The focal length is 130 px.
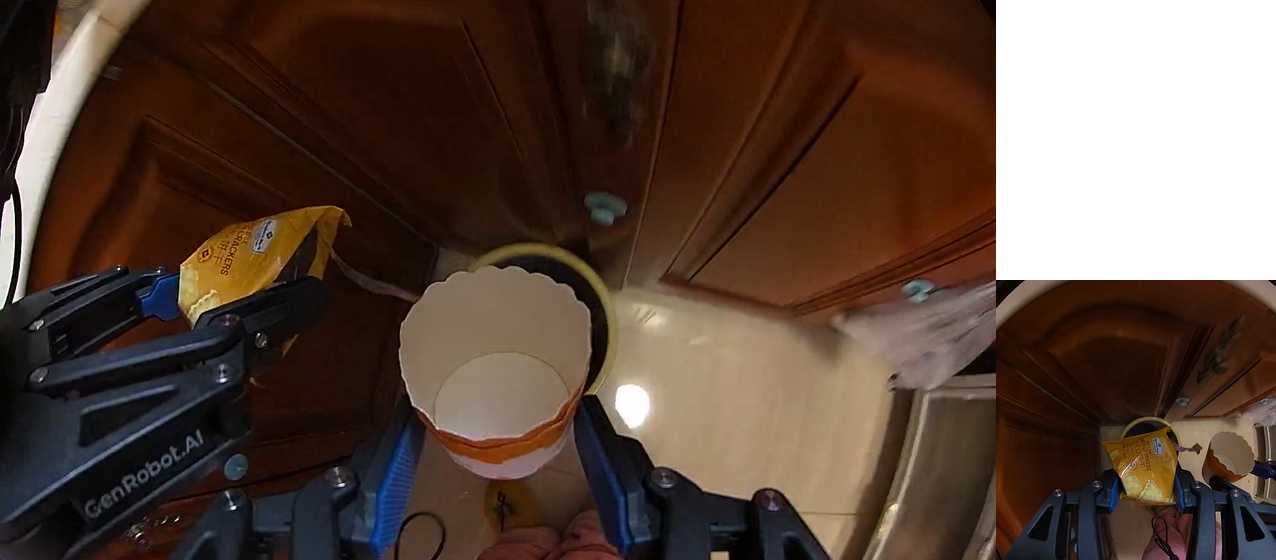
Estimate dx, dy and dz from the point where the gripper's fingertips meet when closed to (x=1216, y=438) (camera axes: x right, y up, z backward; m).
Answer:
(0.091, 0.018, -0.015)

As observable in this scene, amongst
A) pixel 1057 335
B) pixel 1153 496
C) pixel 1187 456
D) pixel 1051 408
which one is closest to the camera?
pixel 1153 496

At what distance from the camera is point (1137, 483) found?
0.088 metres

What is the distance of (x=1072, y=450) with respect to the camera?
388mm

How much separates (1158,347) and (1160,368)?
5.3cm

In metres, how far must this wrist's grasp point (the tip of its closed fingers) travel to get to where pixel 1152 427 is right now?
0.472

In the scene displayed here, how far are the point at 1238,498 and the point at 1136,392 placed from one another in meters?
0.276

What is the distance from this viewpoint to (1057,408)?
0.309 meters

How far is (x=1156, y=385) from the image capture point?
259 millimetres

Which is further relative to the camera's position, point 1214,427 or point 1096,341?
point 1214,427

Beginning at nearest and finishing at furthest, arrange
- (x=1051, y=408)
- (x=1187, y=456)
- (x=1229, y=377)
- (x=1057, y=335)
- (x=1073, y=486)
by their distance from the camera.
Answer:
(x=1057, y=335)
(x=1229, y=377)
(x=1051, y=408)
(x=1073, y=486)
(x=1187, y=456)

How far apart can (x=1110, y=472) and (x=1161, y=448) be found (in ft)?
0.146

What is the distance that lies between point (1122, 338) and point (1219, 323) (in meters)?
0.109

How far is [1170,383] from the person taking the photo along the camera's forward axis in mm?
249

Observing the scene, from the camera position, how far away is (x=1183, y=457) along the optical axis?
0.676 m

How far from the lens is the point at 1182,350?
0.150 m

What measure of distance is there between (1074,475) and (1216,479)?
0.404 meters

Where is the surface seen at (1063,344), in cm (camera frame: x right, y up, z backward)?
(-9.1, 9.3, -12.8)

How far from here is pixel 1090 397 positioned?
32.1 cm

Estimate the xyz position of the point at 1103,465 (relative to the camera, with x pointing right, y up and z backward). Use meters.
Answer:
(-0.180, -0.251, -0.691)

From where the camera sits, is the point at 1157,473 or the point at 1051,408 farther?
the point at 1051,408

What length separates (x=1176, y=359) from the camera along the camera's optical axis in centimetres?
17.1

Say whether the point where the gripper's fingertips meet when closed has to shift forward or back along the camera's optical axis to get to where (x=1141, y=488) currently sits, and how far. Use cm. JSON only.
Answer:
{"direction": "back", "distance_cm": 4.2}

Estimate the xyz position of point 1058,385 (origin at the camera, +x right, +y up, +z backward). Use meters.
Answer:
(-0.160, 0.072, -0.237)

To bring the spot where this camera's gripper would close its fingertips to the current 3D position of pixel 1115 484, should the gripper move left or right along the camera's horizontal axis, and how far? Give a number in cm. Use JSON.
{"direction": "left", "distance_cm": 2.3}

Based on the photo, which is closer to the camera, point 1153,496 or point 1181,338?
point 1153,496

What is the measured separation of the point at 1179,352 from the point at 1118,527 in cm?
88.2
